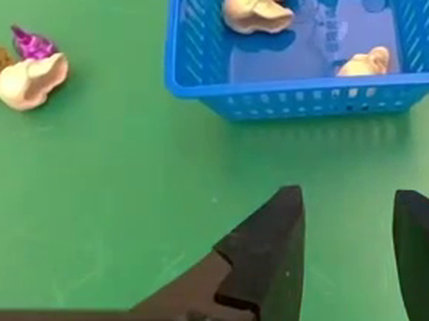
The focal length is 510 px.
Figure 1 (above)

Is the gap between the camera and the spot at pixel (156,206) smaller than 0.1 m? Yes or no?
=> No
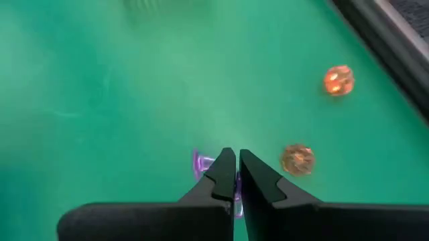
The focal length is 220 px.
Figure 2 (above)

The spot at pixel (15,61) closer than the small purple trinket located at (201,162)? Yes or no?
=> No
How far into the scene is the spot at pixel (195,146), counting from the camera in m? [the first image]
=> The distance from the camera to the spot at pixel (195,146) comes out to 0.246 m.
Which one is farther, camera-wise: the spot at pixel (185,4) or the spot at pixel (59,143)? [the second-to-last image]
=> Of the spot at pixel (185,4) and the spot at pixel (59,143), the more remote from the camera is the spot at pixel (59,143).
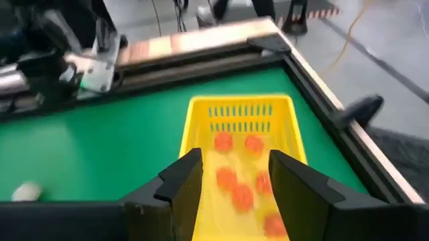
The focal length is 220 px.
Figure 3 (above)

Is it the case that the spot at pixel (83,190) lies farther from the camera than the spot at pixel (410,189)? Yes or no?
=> Yes
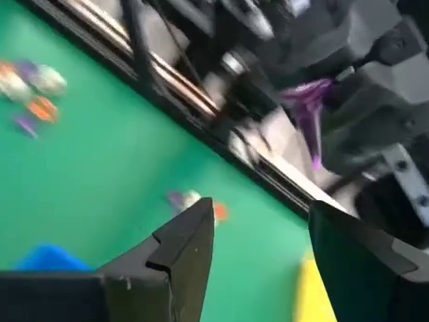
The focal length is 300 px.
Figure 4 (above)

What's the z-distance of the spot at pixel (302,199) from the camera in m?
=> From where the picture was taken, the spot at pixel (302,199) is about 0.590 m away.
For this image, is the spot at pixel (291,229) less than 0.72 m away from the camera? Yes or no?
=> Yes
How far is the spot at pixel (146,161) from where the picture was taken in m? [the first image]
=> The spot at pixel (146,161) is at a depth of 0.248 m.
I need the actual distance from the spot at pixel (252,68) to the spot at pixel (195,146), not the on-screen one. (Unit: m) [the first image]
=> The straight-line distance between the spot at pixel (252,68) and the spot at pixel (195,146) is 0.048 m.
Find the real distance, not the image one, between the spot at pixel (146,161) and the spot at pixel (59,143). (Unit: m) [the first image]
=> A straight line from the spot at pixel (146,161) to the spot at pixel (59,143) would be 0.045 m long.
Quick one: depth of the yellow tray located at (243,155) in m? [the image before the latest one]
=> Relative to the camera, the yellow tray located at (243,155) sits at a depth of 0.257 m.
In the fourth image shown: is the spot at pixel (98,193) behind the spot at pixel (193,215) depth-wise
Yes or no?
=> Yes
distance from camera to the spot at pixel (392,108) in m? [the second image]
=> The estimated depth of the spot at pixel (392,108) from the camera is 0.173 m.
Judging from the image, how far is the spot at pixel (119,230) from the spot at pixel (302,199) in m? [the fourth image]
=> The distance separating the spot at pixel (119,230) and the spot at pixel (302,199) is roughly 0.397 m.
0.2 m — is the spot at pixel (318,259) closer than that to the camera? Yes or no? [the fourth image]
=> Yes
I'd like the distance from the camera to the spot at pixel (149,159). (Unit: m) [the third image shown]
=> The distance from the camera to the spot at pixel (149,159) comes out to 0.272 m.
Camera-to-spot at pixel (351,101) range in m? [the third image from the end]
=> The estimated depth of the spot at pixel (351,101) from the camera is 0.177 m.
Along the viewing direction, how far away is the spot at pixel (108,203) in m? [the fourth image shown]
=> From where the picture was taken, the spot at pixel (108,203) is about 0.312 m away.
